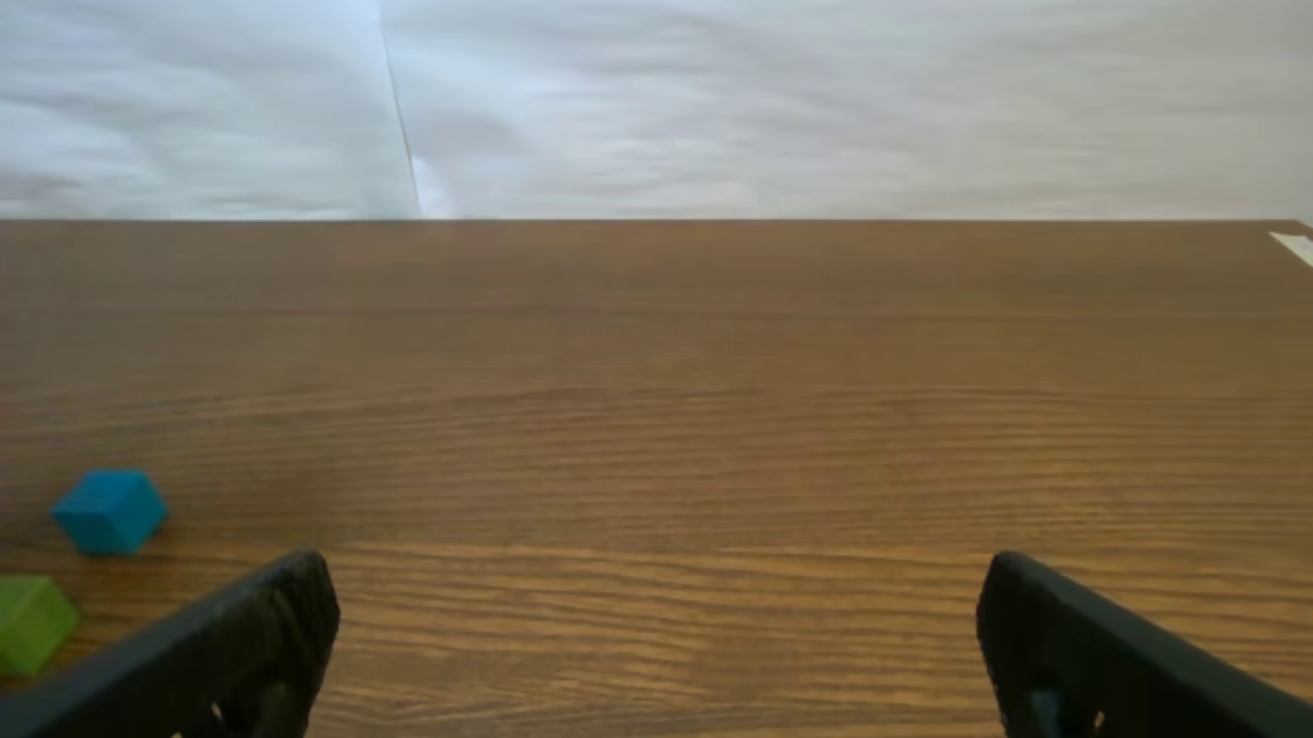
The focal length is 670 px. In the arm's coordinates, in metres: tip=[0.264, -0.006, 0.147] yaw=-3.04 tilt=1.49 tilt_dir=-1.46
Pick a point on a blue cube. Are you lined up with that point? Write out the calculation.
Blue cube: at (107, 511)
Where the gripper would land if lowered straight down: below the image
Offset right in the image: about -0.247 m
Offset up in the image: about 0.141 m
Image right, in the arm's axes = (cos(yaw), sin(yaw)) = (cos(-3.04), sin(-3.04)) = (-0.995, -0.101)
Image up, in the arm's axes = (-sin(yaw), cos(yaw)) = (0.101, -0.995)
Move = offset right * image right + offset up * image up = -0.247 * (-0.995, -0.101) + 0.141 * (0.101, -0.995) = (0.260, -0.115) m
New position = tip + move = (0.264, -0.006) + (0.260, -0.115) = (0.524, -0.121) m
Length of the move = sqrt(0.260^2 + (-0.115)^2) = 0.284 m
Lined up (within 0.02 m)? 0.284 >= 0.02, so no
